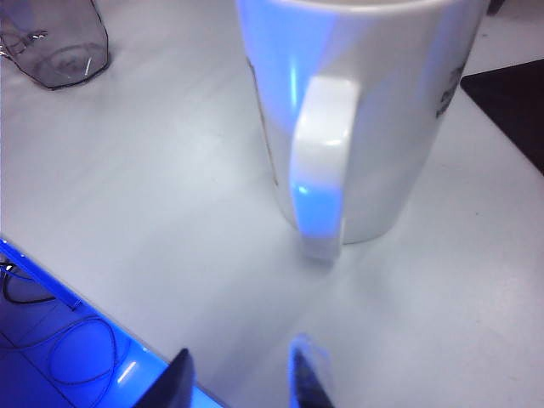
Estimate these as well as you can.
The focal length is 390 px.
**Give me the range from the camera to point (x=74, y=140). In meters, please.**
Maybe 0.250 m.

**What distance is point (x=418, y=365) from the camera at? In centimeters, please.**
Estimated at 15.5 cm.

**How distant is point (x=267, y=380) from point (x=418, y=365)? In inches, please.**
Just about 2.4 in.

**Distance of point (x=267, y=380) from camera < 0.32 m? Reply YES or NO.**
YES

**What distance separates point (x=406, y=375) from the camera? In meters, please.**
Maybe 0.153 m.

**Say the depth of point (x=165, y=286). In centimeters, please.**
It's about 18.4 cm away.

